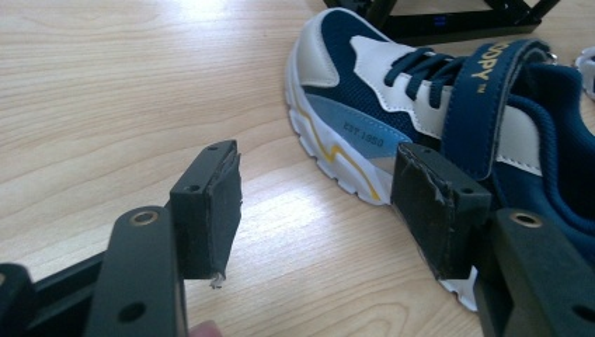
Prompt: Is the camera closer to point [333, 164] than to point [511, 287]? Answer in JSON.
Response: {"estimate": false}

Prompt: Compute the norm of the vector from point [573, 87] to point [333, 164]. Measure in centimeters. Answer in JSON.
Response: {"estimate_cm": 13}

Prompt: From where the camera stands, is point [204, 163] or point [511, 111] closer? Answer in JSON.
Response: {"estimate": "point [204, 163]"}

